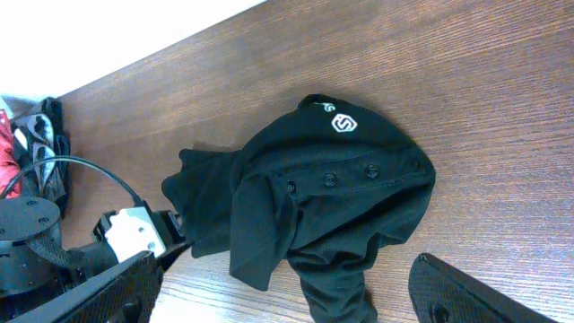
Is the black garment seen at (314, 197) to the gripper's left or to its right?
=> Should be right.
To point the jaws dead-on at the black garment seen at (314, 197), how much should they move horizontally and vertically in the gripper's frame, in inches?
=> It's 1.1in right and 3.1in down.
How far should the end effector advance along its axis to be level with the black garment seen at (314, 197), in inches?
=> That'd be 6.7in.
